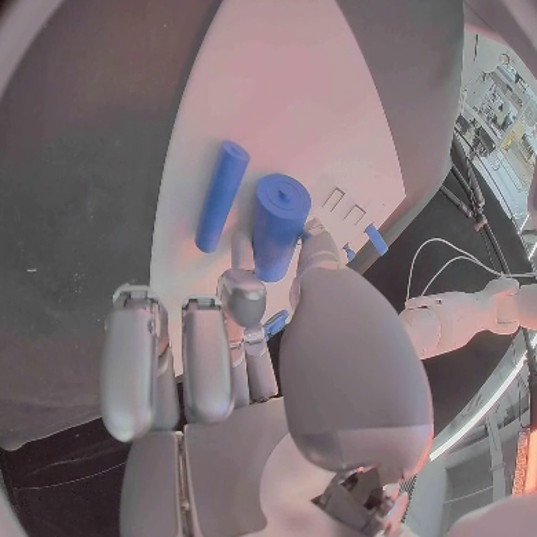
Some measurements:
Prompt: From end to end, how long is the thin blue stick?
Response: 53 mm

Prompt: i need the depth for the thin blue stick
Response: 84 mm

